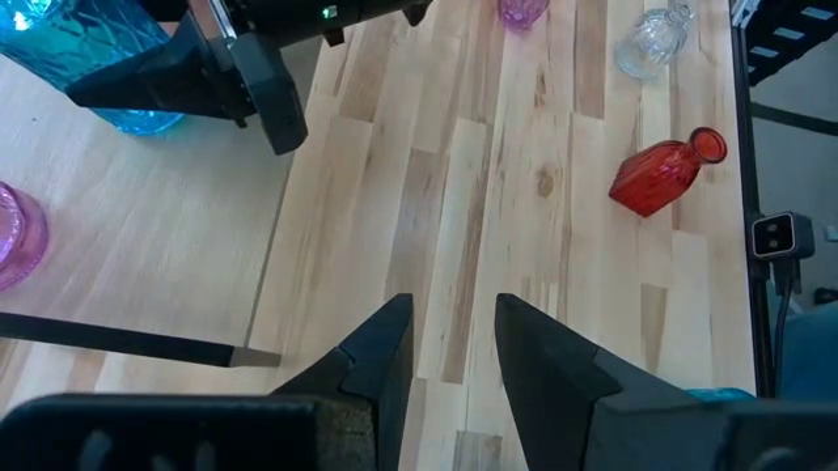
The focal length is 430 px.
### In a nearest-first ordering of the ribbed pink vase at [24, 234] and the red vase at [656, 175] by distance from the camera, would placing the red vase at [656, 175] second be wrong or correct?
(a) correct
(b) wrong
(a) correct

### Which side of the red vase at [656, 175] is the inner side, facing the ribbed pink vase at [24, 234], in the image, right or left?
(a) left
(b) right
(a) left

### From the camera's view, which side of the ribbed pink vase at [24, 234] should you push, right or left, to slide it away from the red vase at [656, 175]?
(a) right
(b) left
(a) right

